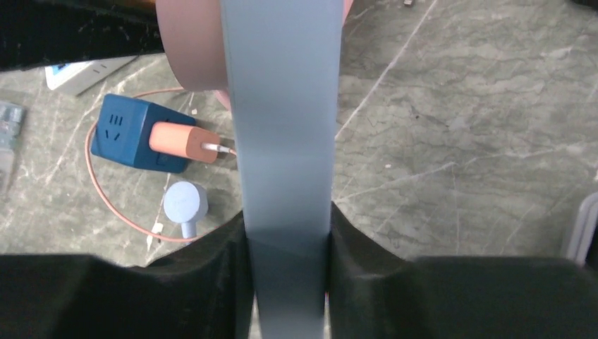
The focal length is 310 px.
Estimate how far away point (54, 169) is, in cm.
39.0
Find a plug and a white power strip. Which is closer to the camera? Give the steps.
Plug: pixel (130, 116), depth ≈ 26.4 cm
White power strip: pixel (71, 78), depth ≈ 35.4 cm
Compare the depths: 26.4 < 35.4
Closer to the camera: plug
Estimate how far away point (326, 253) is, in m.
0.102
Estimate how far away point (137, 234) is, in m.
0.326
